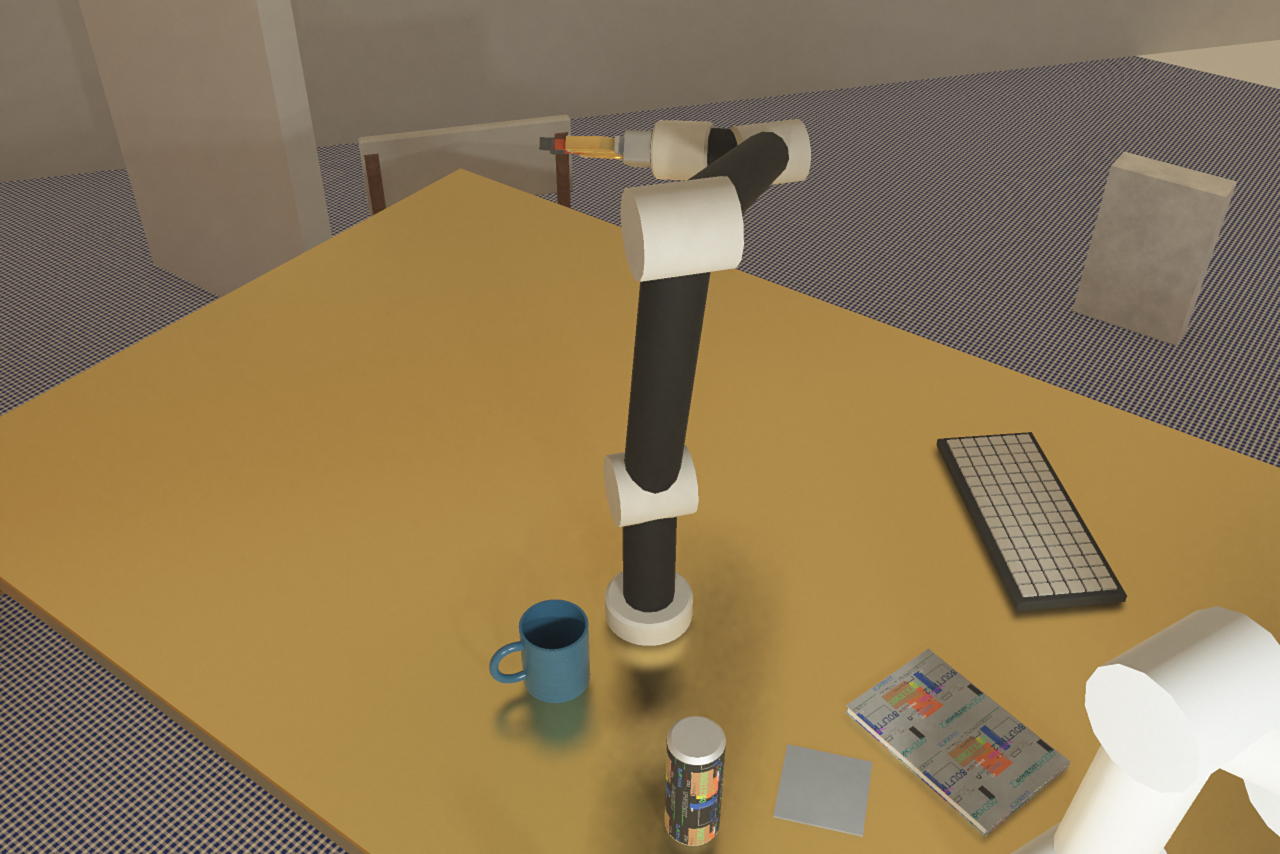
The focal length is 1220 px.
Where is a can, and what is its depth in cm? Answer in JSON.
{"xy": [694, 779], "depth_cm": 108.4}
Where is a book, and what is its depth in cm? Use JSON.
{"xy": [957, 740], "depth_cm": 123.6}
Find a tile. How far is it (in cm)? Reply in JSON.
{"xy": [823, 790], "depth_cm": 119.9}
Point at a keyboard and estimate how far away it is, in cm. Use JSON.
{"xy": [1029, 523], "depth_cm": 147.9}
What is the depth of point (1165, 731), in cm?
77.4
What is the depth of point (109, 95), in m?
3.287
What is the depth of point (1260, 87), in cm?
467.8
